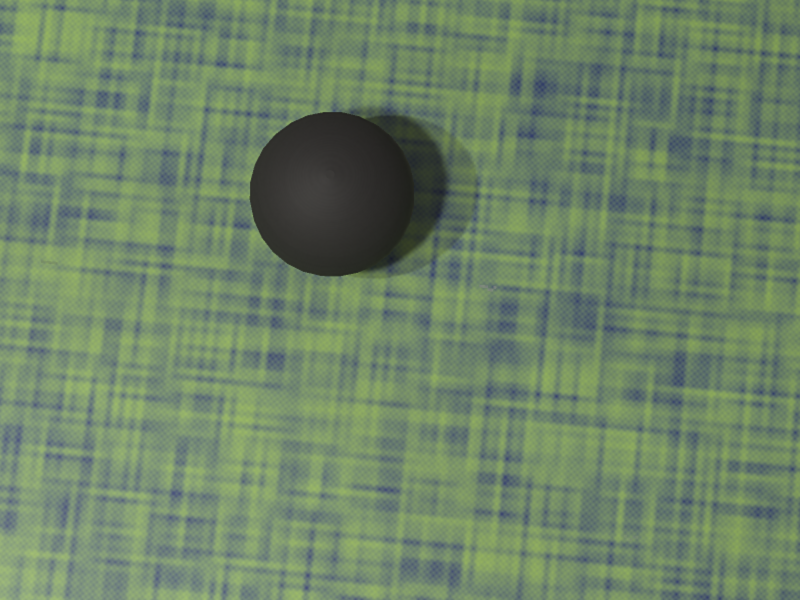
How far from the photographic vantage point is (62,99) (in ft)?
2.16

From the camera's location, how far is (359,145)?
62.1 centimetres

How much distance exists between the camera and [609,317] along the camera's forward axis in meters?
0.65

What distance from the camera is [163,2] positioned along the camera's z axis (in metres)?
0.66

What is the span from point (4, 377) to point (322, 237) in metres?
0.09

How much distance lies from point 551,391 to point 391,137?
7.0 centimetres

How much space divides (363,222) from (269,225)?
0.02m

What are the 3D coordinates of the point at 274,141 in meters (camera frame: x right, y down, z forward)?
(-0.028, -0.036, 0.628)

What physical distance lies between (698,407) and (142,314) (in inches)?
5.19

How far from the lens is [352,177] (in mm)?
617

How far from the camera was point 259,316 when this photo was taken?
64.9cm

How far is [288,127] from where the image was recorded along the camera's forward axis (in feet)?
2.06

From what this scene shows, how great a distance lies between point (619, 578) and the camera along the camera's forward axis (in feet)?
2.09

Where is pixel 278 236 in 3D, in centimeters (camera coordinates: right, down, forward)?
(-2.7, -1.4, 62.5)

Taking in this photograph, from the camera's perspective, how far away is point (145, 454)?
64.3 cm

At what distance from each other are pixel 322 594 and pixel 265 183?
9.6 centimetres

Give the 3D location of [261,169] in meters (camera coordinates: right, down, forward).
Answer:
(-0.031, -0.030, 0.626)

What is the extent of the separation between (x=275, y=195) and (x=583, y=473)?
0.10 meters
